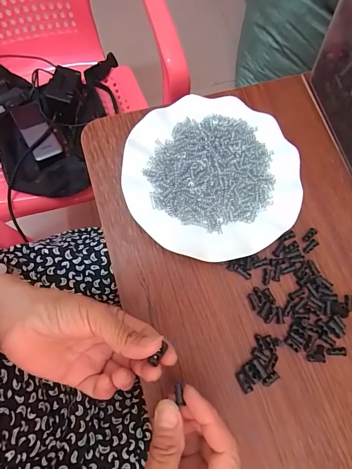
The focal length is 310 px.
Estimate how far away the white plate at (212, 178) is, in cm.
33.4
